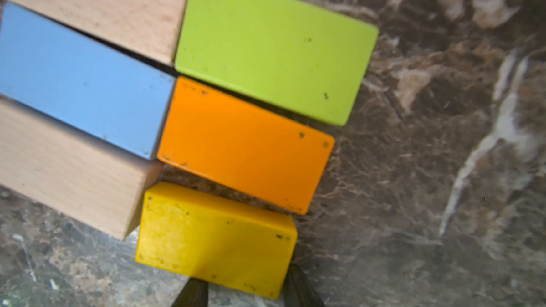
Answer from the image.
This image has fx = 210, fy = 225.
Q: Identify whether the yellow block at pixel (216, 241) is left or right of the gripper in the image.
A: Left.
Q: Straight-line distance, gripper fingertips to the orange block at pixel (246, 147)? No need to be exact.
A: About 6 cm.
